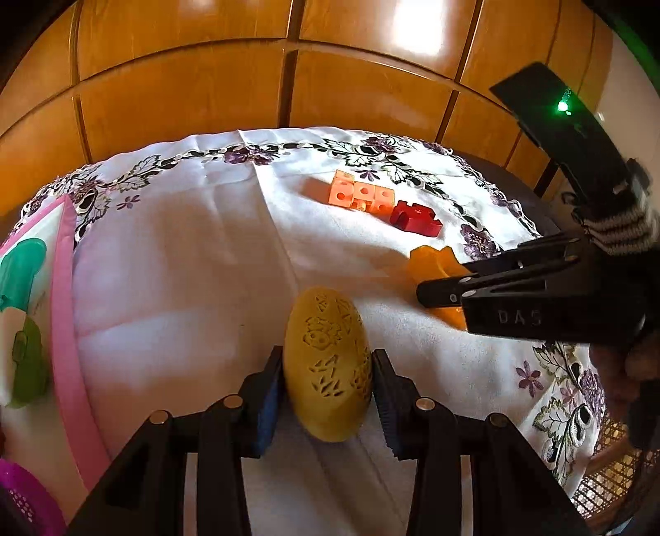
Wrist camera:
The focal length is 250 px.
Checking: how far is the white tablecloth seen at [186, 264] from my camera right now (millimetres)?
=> 149 millimeters
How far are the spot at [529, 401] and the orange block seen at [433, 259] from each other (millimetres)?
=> 127 millimeters
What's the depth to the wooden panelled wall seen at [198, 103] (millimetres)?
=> 296 millimeters
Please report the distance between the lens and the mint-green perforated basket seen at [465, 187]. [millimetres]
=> I can't see the mint-green perforated basket here.
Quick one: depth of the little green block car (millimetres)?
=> This image doesn't seem to have a little green block car in it.
